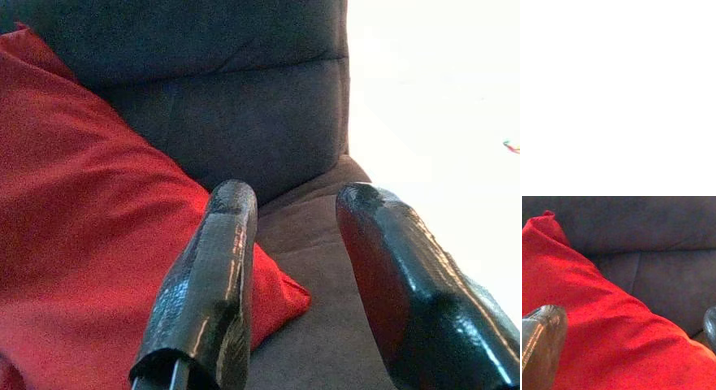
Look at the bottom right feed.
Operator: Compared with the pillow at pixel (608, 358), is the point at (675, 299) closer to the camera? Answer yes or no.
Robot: No.
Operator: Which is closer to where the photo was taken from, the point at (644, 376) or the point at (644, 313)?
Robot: The point at (644, 376).
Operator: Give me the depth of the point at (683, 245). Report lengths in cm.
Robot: 55.8 cm.
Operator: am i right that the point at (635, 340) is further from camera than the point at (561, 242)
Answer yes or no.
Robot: No.
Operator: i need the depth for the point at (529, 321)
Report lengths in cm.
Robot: 7.8 cm.
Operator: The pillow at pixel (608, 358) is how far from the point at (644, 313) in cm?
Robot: 11.3 cm.
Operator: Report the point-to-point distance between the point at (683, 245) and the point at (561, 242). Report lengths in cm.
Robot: 28.2 cm.
